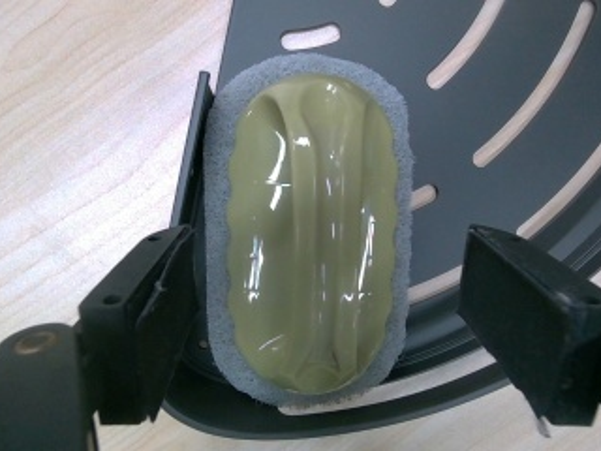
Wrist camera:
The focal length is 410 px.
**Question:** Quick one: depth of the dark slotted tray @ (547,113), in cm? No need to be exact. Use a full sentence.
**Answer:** Measured from the camera, the dark slotted tray @ (547,113) is 19 centimeters away.

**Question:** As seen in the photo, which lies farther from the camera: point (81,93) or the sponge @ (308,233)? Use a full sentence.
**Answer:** For point (81,93) versus the sponge @ (308,233), the deeper object is point (81,93).

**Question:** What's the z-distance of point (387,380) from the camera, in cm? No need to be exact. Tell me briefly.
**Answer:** The picture puts point (387,380) at a depth of 19 centimeters.

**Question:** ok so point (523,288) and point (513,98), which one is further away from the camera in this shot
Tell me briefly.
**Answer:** For point (523,288) versus point (513,98), the deeper object is point (513,98).

